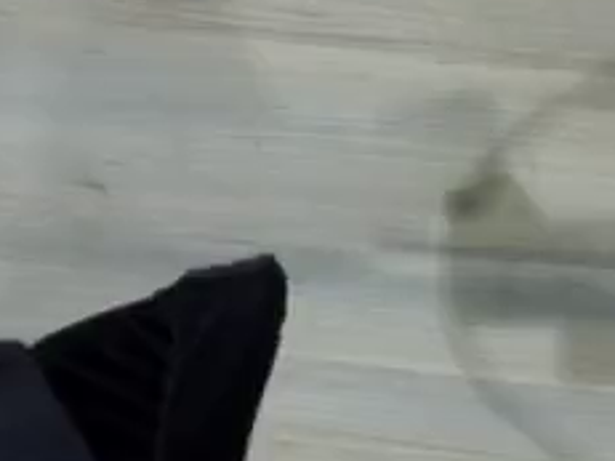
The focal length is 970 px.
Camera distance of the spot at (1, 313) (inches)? 19.6
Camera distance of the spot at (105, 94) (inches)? 18.6
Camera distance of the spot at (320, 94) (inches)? 17.7
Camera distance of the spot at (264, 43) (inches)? 17.8
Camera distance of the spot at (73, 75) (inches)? 18.7
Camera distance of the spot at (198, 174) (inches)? 18.4
